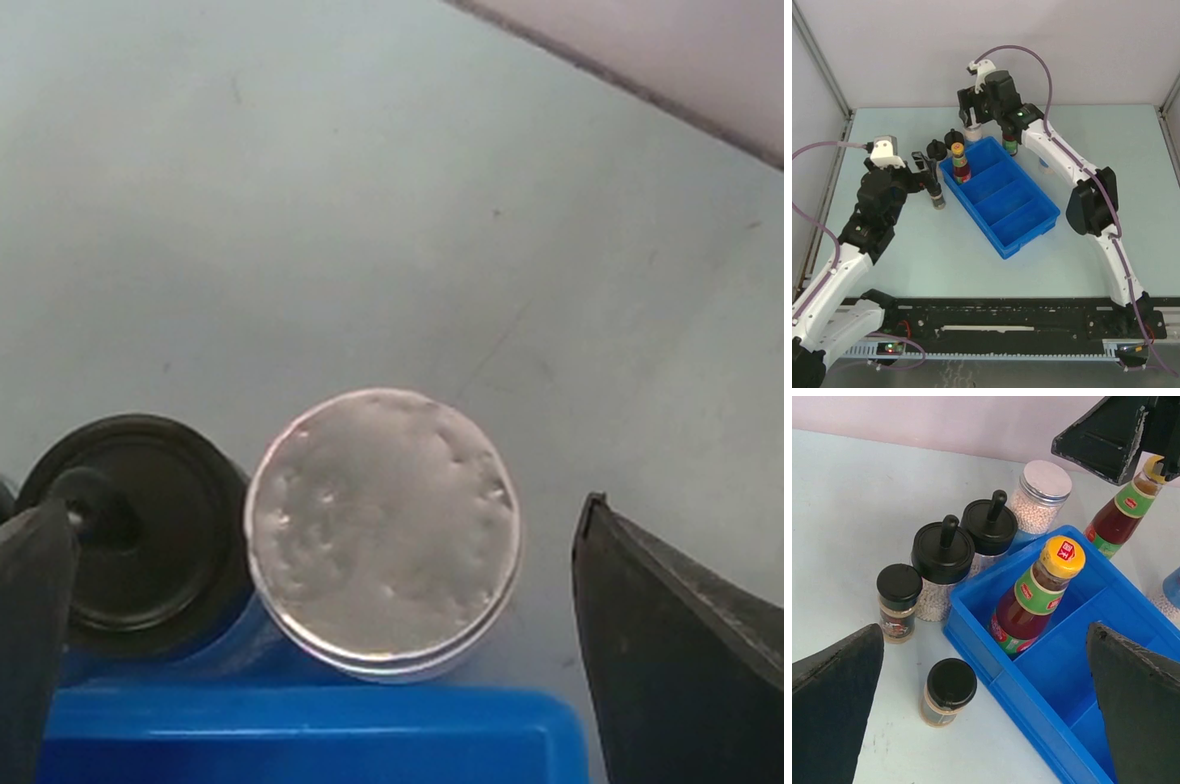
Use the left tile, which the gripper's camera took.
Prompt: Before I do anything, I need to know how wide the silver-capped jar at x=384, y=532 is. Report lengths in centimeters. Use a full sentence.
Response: To grasp the silver-capped jar at x=384, y=532, the gripper must open about 5.7 cm.

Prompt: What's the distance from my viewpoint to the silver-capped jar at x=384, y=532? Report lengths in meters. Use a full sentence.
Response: From where the picture was taken, the silver-capped jar at x=384, y=532 is about 0.210 m away.

